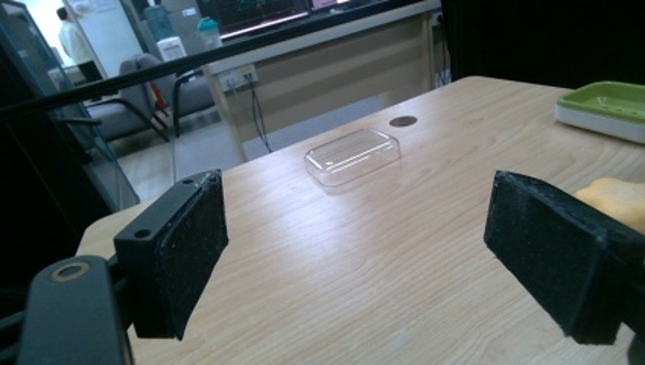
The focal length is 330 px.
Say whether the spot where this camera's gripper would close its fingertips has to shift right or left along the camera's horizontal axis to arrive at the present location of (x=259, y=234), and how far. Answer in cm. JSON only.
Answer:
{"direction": "left", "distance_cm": 9.0}

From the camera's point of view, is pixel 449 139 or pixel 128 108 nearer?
pixel 449 139

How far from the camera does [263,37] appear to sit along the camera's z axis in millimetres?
1094

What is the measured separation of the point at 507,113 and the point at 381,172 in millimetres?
248

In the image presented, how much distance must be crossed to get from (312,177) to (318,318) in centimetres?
25.5

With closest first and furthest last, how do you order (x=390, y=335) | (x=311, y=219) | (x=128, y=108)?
(x=390, y=335) < (x=311, y=219) < (x=128, y=108)

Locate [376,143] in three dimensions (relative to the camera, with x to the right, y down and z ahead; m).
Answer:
(0.088, -0.064, 0.543)

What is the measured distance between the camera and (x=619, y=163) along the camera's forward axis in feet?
1.197

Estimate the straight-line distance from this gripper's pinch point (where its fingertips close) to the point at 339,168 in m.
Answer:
0.399

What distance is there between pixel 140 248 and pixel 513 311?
0.274 meters

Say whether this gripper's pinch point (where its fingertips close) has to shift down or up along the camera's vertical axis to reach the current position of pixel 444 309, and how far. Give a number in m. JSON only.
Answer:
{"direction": "down", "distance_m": 0.100}

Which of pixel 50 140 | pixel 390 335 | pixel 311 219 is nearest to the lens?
pixel 390 335

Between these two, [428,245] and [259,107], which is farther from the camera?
[259,107]

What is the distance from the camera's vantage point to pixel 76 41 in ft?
10.214

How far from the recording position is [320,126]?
142.3 centimetres

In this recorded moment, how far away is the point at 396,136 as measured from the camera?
564 millimetres

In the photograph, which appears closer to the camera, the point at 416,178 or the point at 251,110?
the point at 416,178

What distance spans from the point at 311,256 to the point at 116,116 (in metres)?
2.879

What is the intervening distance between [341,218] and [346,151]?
0.576 feet

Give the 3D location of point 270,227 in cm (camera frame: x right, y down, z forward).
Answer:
(-6.8, 5.7, 42.6)

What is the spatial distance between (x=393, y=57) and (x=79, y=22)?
10.698 feet

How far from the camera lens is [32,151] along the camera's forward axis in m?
1.002

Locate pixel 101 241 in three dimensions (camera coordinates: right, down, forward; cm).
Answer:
(-33.5, 8.8, 49.5)

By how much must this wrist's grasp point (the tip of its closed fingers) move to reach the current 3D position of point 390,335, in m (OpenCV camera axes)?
(0.043, 0.118, 0.147)

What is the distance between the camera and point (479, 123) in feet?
1.731

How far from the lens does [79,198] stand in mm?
1124

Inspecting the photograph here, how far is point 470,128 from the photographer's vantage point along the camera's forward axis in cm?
52.2
